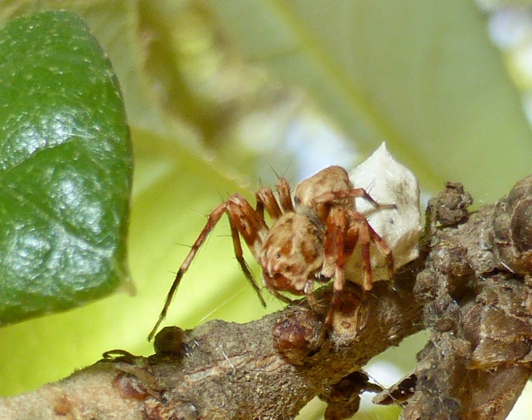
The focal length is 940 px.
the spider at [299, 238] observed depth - 59 millimeters.
